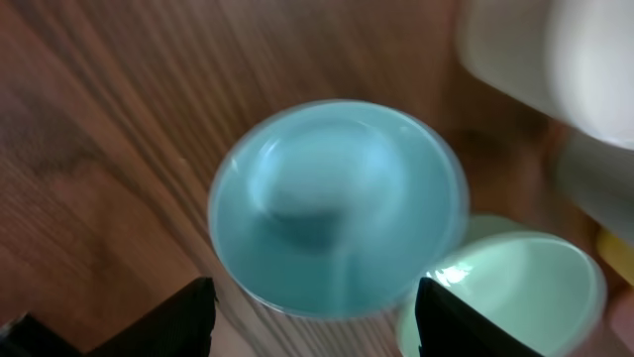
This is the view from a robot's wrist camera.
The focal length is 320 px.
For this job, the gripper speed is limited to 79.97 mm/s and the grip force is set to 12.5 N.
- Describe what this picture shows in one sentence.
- A light blue bowl sits on a brown wood-grain surface beside pale green and white dishes, with two dark gripper fingers at the bottom edge.
- In the actual world, the blue bowl at x=337, y=207 is how far from the spot at pixel x=54, y=62 (cm)?
- Somewhere around 17.0 cm.
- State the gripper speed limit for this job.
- 79.97 mm/s
- Which one is closer to the lens, the blue bowl at x=337, y=207 or the pale green bowl at x=515, y=288, in this image?
- The blue bowl, I think.
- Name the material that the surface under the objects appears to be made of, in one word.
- wood
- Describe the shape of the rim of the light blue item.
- rounded, roughly oval
